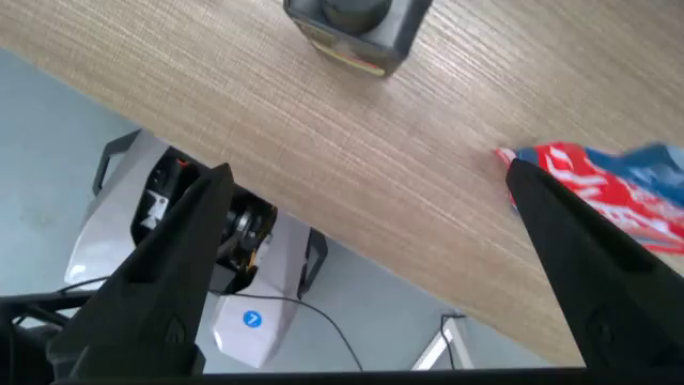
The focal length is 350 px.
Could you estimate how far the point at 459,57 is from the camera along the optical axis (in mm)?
251

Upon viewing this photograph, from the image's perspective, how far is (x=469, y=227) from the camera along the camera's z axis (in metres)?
0.28

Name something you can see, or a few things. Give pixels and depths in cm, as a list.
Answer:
- bottle (353, 26): 15.4 cm

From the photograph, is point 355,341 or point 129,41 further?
point 355,341

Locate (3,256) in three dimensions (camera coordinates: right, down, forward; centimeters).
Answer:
(-109.9, 21.5, 112.1)

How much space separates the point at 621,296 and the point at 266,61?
0.25 meters

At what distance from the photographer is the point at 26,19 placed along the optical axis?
0.862ft

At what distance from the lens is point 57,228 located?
1.10 m

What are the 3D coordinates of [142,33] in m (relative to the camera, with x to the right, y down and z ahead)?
(-0.150, -0.117, 0.259)

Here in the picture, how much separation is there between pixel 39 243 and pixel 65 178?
23.6 centimetres

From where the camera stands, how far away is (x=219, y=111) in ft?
0.88

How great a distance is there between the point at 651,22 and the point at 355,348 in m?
1.17

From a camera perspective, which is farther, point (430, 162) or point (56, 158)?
point (56, 158)

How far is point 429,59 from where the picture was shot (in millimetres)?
252

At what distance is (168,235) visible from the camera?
84 millimetres

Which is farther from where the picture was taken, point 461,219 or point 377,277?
point 377,277

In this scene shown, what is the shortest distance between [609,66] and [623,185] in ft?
0.50

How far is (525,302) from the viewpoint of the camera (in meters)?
0.29
